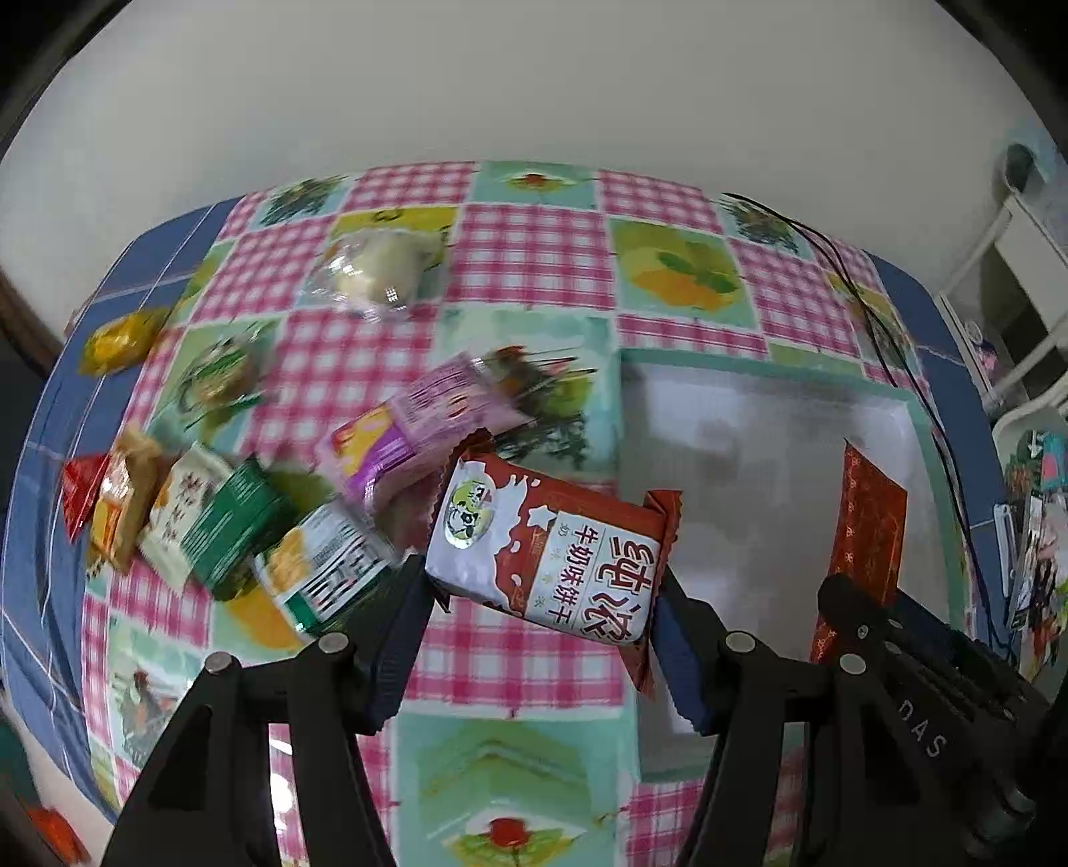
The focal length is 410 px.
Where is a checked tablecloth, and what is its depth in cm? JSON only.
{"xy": [535, 241], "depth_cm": 29.8}
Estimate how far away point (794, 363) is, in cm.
27.3
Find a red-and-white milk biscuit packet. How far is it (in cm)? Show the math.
Pixel: (551, 544)
Endpoints: (432, 530), (658, 590)
Size in pixels = √((658 - 432)² + (590 - 530)²) = 234 px
True size ≈ 6.3 cm
Depth = focal length · true size / size in pixels = 410 · 6.3 / 234 = 11.0 cm
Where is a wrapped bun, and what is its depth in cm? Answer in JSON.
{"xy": [378, 274], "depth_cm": 22.7}
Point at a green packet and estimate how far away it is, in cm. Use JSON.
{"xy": [234, 517], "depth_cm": 17.9}
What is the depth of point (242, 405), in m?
0.234
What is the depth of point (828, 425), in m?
0.250
